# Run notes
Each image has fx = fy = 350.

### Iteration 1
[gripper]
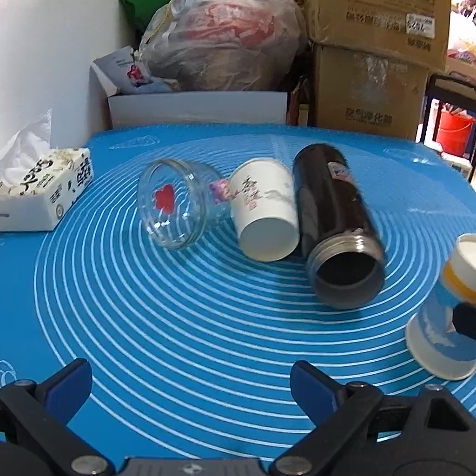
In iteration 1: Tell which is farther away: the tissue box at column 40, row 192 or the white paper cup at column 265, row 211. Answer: The tissue box
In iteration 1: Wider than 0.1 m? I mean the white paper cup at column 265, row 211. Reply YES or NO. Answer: NO

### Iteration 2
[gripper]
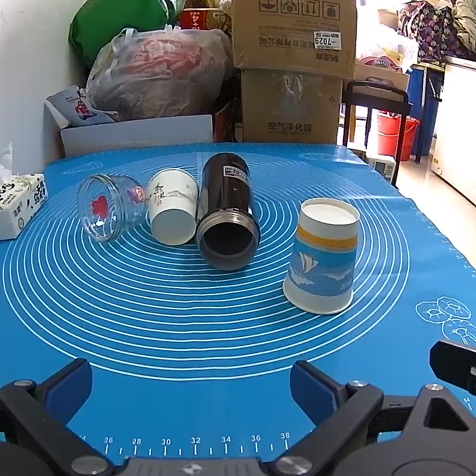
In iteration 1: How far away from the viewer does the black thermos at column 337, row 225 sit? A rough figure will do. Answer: 0.23 m
